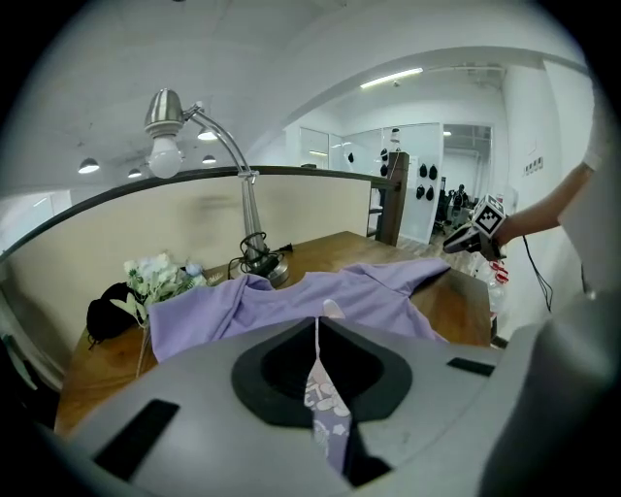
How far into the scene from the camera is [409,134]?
219.1 cm

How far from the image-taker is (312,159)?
3241mm

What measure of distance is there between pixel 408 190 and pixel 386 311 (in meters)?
3.231

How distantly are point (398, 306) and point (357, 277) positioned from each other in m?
0.111

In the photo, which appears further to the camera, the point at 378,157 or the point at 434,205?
the point at 378,157

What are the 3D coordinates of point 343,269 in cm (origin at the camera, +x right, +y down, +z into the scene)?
(7.5, 5.8, 36.2)

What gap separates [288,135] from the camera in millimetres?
2617

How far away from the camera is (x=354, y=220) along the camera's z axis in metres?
0.726

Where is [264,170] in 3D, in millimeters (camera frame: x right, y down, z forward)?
(-152, -234, 407)

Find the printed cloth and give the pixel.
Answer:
(320, 409)

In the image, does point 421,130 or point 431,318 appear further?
point 421,130

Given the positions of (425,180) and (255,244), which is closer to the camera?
(255,244)

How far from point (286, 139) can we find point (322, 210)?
299.8 cm

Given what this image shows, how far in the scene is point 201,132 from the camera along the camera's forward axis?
2.191m

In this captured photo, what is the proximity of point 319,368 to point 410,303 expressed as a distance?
203 millimetres

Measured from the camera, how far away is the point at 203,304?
0.214 m

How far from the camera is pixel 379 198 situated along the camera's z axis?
1.032m

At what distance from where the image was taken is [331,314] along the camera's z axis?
0.236m
